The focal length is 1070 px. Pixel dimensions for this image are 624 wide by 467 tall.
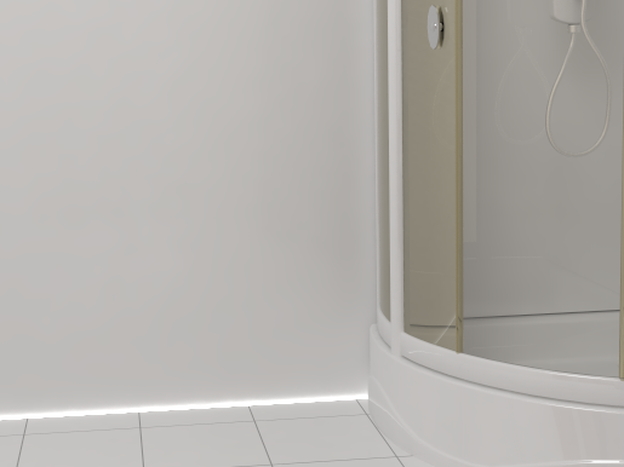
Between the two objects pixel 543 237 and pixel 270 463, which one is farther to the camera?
pixel 543 237

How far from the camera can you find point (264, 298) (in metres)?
3.26

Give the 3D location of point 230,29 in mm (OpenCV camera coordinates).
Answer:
(-236, -597, 3108)

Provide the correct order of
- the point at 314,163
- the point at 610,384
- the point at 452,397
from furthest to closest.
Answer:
the point at 314,163 > the point at 452,397 > the point at 610,384

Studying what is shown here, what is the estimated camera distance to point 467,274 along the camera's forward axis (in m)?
3.34

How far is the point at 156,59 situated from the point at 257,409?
1089mm

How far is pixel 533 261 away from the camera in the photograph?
11.1 feet

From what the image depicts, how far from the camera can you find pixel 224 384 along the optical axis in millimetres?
3286

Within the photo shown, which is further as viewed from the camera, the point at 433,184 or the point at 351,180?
the point at 351,180

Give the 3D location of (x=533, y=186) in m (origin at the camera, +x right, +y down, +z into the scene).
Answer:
(0.67, -0.14, 3.34)

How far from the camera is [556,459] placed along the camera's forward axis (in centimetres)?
262

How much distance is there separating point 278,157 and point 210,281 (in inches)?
16.6

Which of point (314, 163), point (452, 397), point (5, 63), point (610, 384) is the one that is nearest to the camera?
point (610, 384)

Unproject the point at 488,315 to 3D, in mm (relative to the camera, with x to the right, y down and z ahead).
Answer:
(536, 247, 3379)

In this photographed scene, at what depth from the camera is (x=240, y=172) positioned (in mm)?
3185

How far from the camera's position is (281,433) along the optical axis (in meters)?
3.07

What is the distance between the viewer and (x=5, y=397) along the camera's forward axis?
3.17 meters

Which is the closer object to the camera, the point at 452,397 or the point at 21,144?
the point at 452,397

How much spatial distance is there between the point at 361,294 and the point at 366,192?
1.02ft

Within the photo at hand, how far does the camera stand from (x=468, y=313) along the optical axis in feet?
11.0

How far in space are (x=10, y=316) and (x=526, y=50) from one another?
1728mm

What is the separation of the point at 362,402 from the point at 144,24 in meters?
1.31

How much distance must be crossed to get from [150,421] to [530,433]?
3.66 ft
